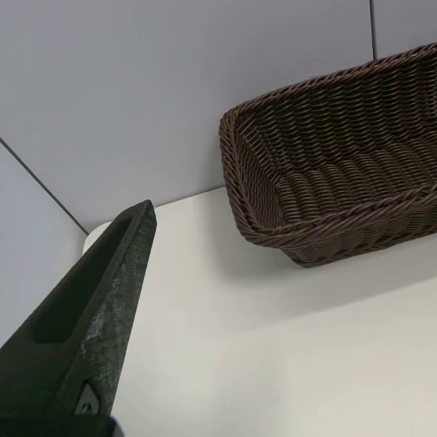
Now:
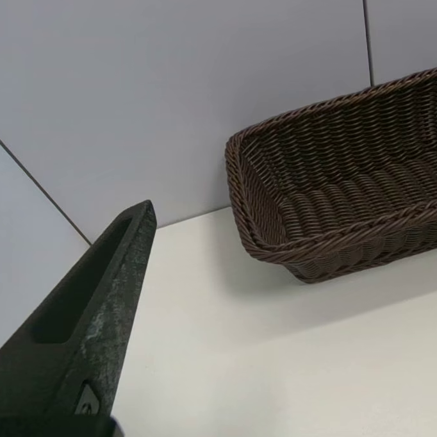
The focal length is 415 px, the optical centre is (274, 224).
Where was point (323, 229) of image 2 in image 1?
[322, 211]
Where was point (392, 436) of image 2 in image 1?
[392, 426]
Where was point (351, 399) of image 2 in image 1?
[349, 388]
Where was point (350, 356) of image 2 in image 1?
[348, 343]
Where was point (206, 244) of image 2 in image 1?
[199, 226]
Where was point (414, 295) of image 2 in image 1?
[416, 281]
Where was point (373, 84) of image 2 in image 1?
[376, 58]
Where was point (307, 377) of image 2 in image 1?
[304, 364]
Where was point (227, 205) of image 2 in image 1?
[222, 185]
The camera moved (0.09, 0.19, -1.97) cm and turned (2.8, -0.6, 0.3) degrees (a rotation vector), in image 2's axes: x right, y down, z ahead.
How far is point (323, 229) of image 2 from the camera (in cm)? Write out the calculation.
Match in image 1: (322, 211)
Lens distortion: small
With the camera's turn undone = (322, 211) rotated by (-2.8, 0.6, -0.3) degrees = (326, 231)
Parallax in x = 326 - 323 = 3 px, too small to triangulate
Depth ≈ 46.8 cm
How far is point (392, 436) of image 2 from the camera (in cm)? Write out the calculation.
Match in image 1: (392, 426)
Lens distortion: small
With the camera's turn undone = (392, 426) rotated by (-2.8, 0.6, -0.3) degrees = (401, 452)
Parallax in y = 452 - 436 = 16 px
Pixels from centre = 452 - 224 = 228 px
Depth = (focal length · move down - pixels from centre · move ahead) / parallax = (415 · 0.19 - 228 · (-1.97)) / 16 = (78.85 - (-449.16)) / 16 = 528.01 / 16 = 33.0 cm
